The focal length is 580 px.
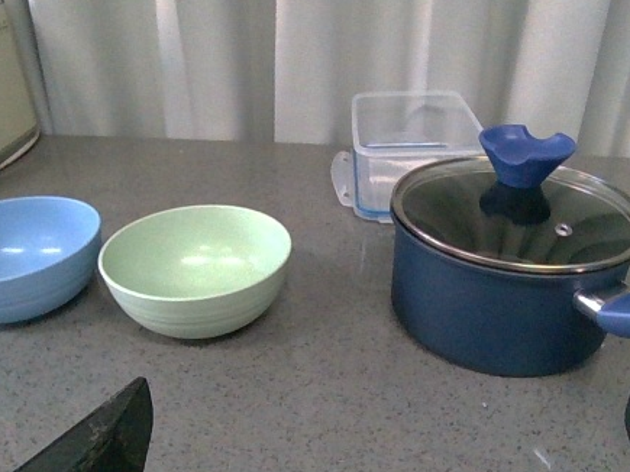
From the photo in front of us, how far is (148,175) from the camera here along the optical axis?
694 millimetres

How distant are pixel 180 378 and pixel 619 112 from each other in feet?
2.144

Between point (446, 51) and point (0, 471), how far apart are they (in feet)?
2.065

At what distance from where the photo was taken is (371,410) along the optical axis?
350 millimetres

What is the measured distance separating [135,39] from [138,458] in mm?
764

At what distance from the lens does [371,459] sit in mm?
317

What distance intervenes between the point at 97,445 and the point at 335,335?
0.343m

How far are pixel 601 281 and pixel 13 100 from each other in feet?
2.300

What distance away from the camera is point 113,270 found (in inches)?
16.20

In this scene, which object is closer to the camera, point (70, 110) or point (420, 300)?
point (420, 300)

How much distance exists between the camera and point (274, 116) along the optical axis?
30.62 inches

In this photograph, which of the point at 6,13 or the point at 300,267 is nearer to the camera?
the point at 300,267

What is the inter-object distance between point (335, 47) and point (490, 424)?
527mm

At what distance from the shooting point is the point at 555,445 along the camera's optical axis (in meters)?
0.323

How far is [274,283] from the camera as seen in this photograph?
39.7 cm

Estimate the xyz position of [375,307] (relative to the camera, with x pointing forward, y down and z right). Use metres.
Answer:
(0.447, 0.056, 0.048)

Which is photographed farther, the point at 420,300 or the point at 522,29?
the point at 522,29

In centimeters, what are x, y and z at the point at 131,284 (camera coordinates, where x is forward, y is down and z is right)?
(42.8, 3.6, -13.6)

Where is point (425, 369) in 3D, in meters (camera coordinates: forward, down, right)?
(0.383, 0.090, 0.074)

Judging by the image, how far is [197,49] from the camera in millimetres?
738

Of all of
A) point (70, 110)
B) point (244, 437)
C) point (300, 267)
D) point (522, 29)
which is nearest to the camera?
point (244, 437)

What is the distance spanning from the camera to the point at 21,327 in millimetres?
429

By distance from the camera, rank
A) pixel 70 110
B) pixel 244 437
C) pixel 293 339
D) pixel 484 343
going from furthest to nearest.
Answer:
pixel 70 110, pixel 293 339, pixel 484 343, pixel 244 437
